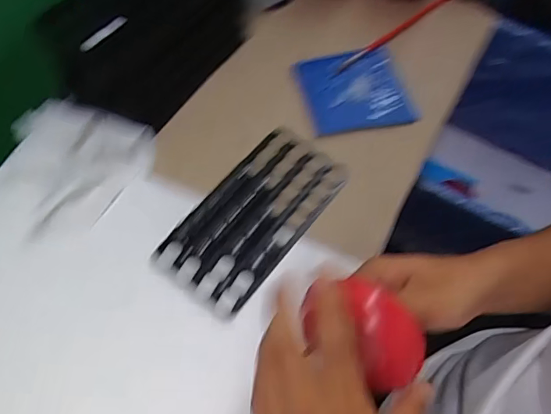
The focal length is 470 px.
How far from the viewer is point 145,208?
0.45 metres

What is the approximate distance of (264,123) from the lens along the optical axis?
594 millimetres

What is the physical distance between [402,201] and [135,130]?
31.8 centimetres

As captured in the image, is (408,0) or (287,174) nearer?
(287,174)

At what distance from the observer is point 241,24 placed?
21.87 inches

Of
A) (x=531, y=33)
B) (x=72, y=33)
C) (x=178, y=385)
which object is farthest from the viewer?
(x=531, y=33)

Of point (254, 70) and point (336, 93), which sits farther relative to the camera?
point (254, 70)

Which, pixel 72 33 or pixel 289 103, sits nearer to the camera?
pixel 72 33

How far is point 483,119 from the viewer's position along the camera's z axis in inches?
37.24

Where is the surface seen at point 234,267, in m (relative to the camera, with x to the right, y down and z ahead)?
(-0.037, 0.055, 0.430)

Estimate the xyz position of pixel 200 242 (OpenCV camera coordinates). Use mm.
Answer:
(-69, 33, 435)

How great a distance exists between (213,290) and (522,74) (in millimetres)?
746

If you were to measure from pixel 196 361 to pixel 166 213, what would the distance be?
0.14 meters

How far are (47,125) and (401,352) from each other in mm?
380

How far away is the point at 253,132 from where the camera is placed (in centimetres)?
58.5

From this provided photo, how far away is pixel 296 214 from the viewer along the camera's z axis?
461mm

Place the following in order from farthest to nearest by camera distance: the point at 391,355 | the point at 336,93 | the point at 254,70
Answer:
the point at 254,70
the point at 336,93
the point at 391,355

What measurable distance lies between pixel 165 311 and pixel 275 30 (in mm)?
387

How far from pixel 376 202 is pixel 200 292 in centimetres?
25.5

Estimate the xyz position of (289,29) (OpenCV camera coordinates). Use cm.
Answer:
(1.8, -23.5, 62.3)

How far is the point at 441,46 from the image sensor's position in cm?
57.1

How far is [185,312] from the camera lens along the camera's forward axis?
0.41m

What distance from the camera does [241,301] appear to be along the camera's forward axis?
42.1 centimetres
